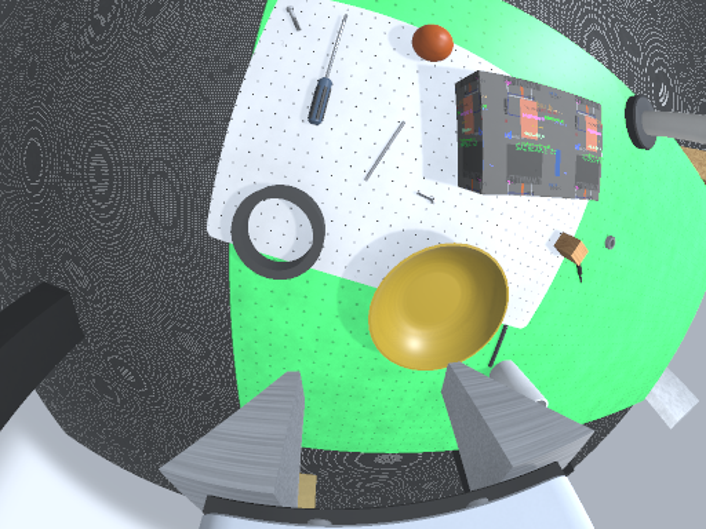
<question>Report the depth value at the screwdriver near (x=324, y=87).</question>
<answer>~22.4 cm</answer>
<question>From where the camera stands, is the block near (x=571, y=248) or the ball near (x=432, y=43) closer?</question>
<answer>the ball</answer>
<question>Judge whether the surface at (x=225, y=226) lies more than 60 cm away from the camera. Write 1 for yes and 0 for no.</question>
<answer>0</answer>
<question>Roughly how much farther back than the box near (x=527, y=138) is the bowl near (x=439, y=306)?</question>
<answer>~12.6 cm</answer>
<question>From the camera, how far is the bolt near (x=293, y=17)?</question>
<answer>~19.8 cm</answer>
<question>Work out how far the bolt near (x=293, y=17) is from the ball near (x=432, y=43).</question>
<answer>~14.3 cm</answer>
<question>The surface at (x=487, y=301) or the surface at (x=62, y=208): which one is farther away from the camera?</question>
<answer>the surface at (x=62, y=208)</answer>
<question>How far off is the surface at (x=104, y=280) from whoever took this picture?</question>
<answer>~120.0 cm</answer>
